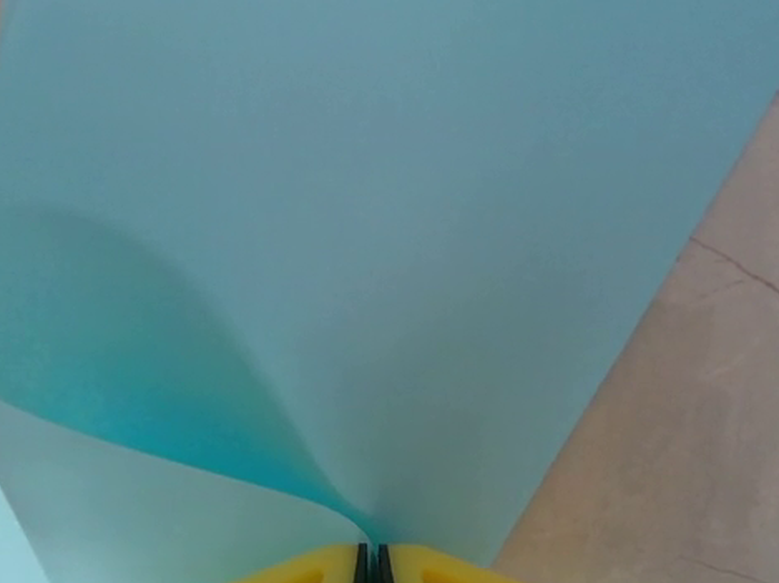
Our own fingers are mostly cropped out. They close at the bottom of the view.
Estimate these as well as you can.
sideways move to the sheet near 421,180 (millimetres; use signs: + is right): 6
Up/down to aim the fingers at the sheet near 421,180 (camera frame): up
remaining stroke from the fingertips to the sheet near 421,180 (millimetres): 15
